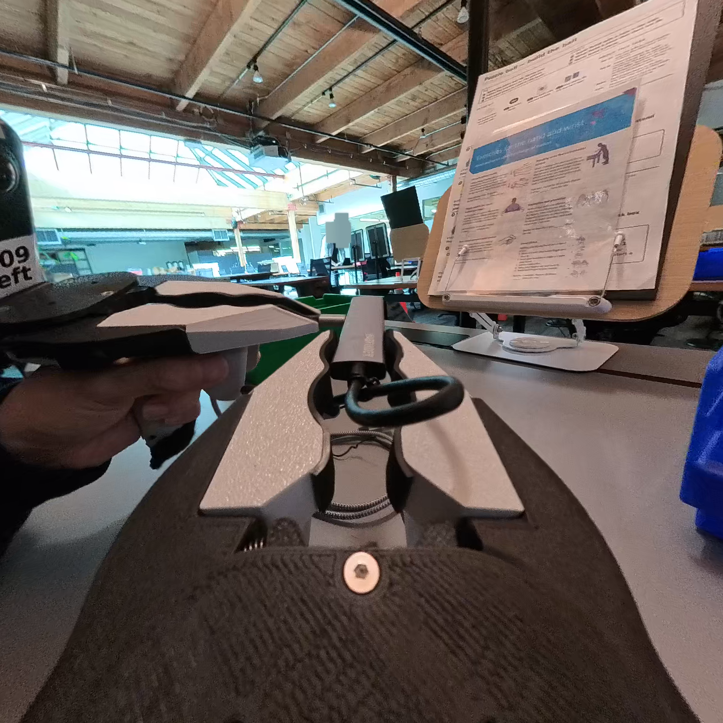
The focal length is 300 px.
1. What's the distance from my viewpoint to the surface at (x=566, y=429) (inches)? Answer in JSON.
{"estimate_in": 11.6}
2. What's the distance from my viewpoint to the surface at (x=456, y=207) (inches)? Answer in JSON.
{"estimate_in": 20.7}
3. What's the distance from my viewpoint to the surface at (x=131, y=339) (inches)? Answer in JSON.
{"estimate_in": 5.3}
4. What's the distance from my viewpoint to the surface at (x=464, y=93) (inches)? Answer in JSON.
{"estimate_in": 195.5}
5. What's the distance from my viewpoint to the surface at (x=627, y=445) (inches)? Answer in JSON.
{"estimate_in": 10.4}
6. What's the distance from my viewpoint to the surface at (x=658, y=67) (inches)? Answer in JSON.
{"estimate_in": 15.0}
